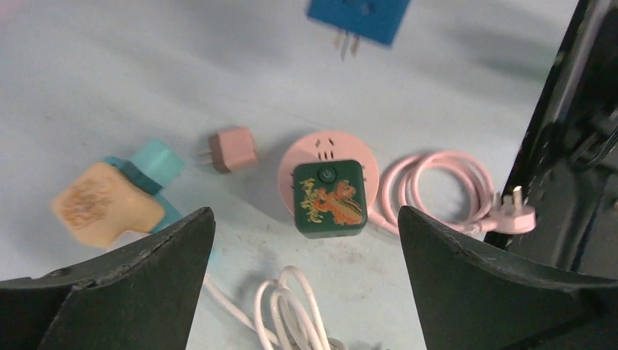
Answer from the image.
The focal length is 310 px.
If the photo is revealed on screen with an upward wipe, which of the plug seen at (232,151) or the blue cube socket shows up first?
the plug
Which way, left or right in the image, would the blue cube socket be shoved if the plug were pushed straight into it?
right
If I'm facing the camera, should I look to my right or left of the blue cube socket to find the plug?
right
